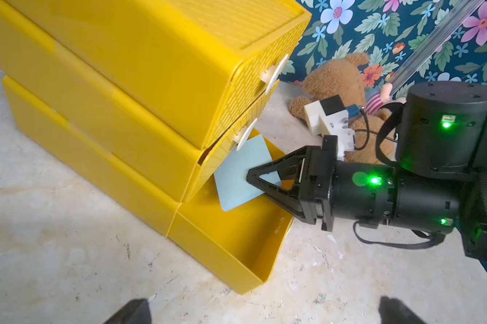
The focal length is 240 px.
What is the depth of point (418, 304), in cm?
42.4
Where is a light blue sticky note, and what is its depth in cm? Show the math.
Position in the image: (238, 175)
Edges: (216, 186), (272, 158)
Apparent size = sqrt((272 - 216)**2 + (186 - 158)**2) = 63 px
Physical size ~ 7.2 cm
Distance from the camera = focal length * physical size / apparent size = 240 * 7.2 / 63 = 27.4 cm
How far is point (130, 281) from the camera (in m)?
0.250
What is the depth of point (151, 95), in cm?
16.8
